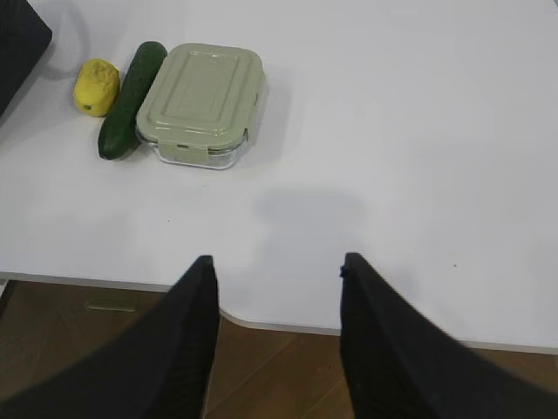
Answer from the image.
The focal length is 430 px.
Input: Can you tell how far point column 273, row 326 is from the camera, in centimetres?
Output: 34.1
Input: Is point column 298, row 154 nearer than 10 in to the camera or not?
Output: no
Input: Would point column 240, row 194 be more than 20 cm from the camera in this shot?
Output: yes
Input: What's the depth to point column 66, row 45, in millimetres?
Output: 538
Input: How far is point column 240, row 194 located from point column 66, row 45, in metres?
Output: 0.320
